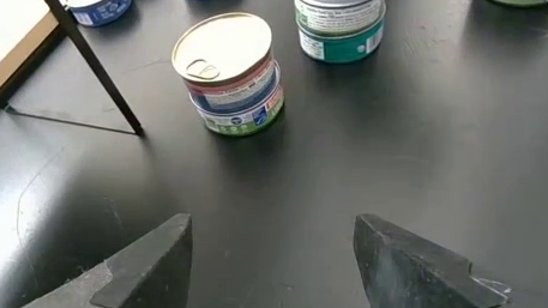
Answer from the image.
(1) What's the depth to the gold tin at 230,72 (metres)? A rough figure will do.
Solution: About 0.31m
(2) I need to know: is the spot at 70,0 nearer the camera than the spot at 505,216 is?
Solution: No
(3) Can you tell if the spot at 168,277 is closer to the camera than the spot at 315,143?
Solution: Yes
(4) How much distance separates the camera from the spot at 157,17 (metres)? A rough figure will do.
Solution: About 0.50m
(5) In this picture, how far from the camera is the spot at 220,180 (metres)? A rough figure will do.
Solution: About 0.33m
